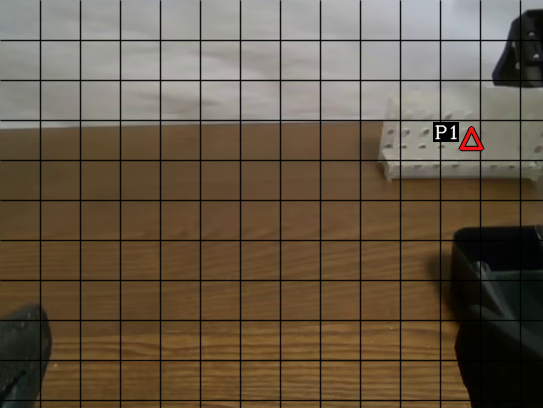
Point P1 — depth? 18.2 inches.
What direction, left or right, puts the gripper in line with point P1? Right.
